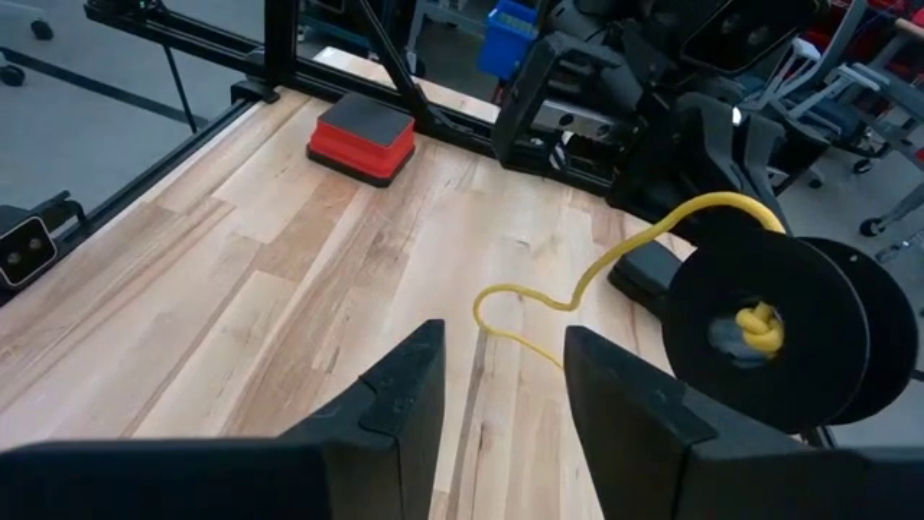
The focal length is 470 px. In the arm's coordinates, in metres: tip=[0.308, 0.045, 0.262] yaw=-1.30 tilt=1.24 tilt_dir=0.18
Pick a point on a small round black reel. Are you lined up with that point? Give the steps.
Small round black reel: pixel (708, 311)
Spot straight below the gripper: below the picture
Gap right in the picture ≈ 0.085 m
Gap up in the picture ≈ 0.047 m
Picture right, in the arm's axes = (cos(yaw), sin(yaw)) = (cos(-1.30), sin(-1.30)) = (0.267, -0.964)
Picture up, in the arm's axes = (-sin(yaw), cos(yaw)) = (0.964, 0.267)
Move = gap right × picture right + gap up × picture up = 0.085 × (0.267, -0.964) + 0.047 × (0.964, 0.267) = (0.068, -0.069) m
New position = tip + move = (0.308, 0.045) + (0.068, -0.069) = (0.376, -0.024) m
Length of the move = √(0.068² + (-0.069)²) = 0.097 m
Lined up (within 0.02 m)? 0.097 ≥ 0.02, so no
